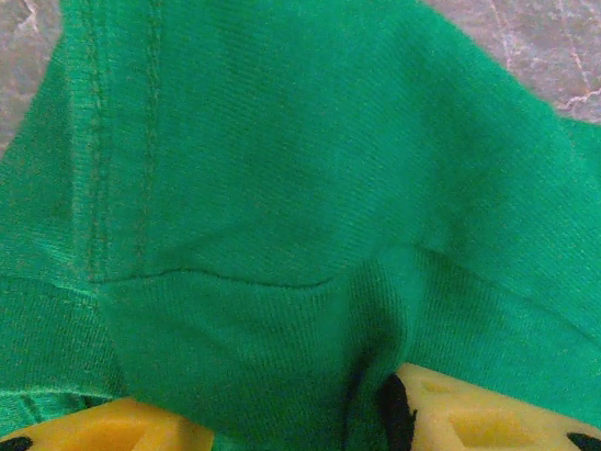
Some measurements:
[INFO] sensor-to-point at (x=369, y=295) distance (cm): 8.8
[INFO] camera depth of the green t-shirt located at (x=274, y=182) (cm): 8.2
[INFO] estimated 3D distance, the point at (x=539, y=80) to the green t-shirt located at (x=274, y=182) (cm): 6.2
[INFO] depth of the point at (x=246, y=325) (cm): 8.1
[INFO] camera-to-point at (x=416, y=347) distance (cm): 9.5
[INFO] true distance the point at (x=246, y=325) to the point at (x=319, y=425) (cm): 2.7
